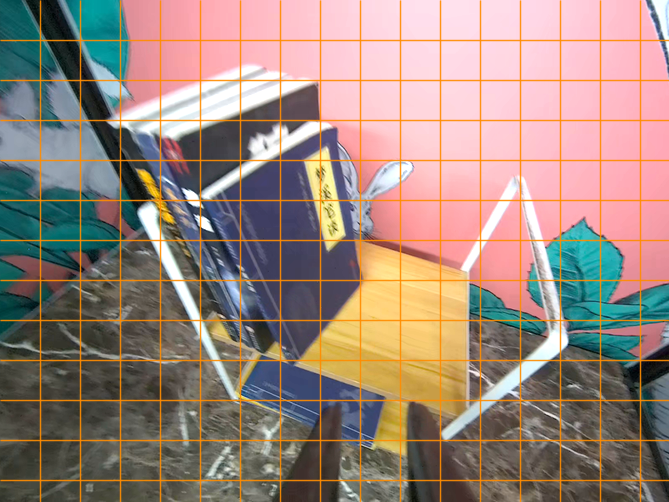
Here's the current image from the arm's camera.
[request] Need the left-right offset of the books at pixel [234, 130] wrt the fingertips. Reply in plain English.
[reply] Roughly 0.088 m to the left for the books at pixel [234, 130].
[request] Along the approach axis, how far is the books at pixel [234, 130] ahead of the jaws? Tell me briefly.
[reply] 0.142 m.
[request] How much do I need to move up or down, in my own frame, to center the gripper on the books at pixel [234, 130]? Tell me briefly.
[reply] 0.075 m up.
